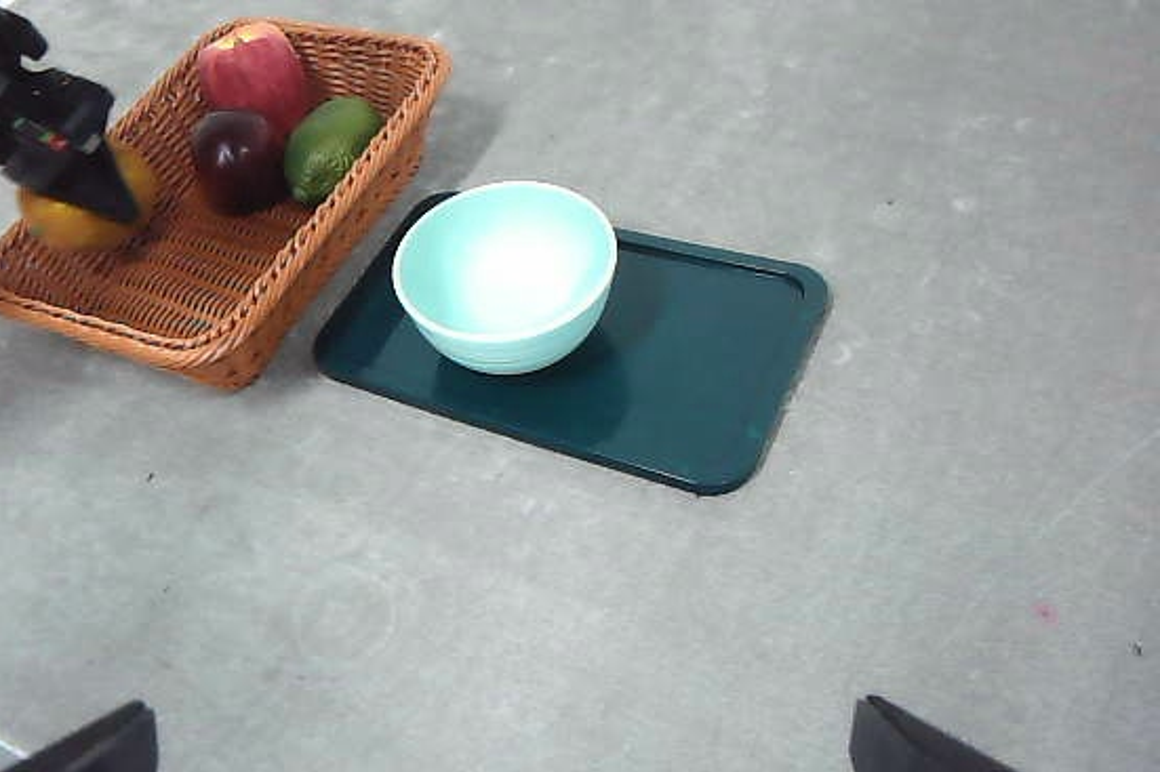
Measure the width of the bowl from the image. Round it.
approximately 12 centimetres
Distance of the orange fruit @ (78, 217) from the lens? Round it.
approximately 56 centimetres
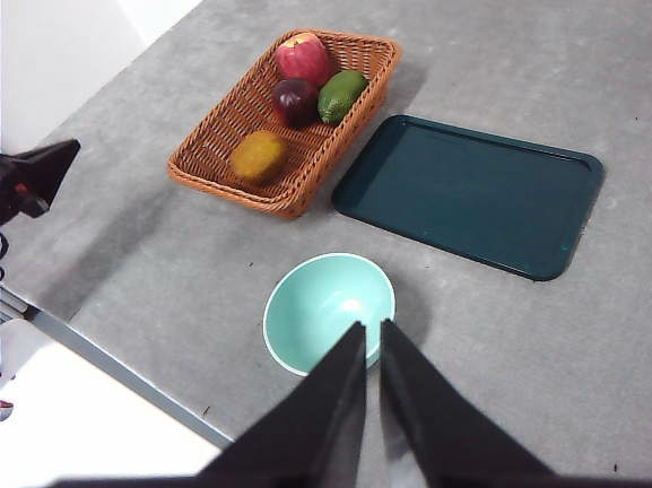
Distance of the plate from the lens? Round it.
approximately 56 centimetres
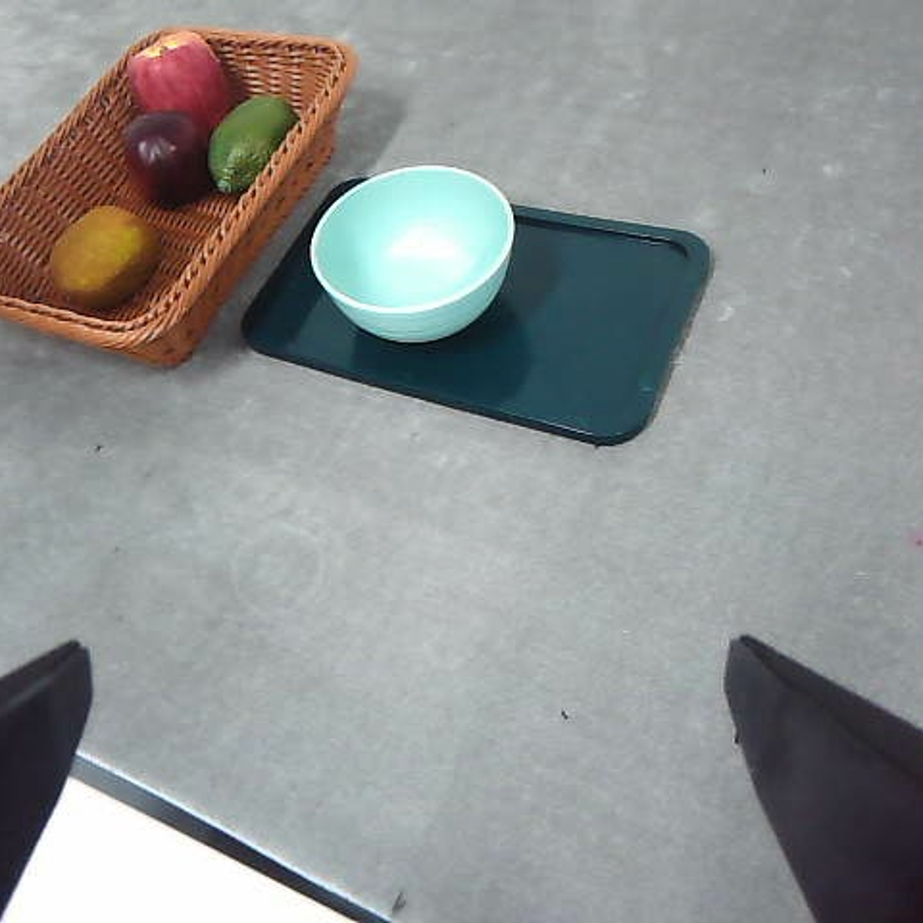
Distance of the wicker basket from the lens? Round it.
approximately 54 centimetres
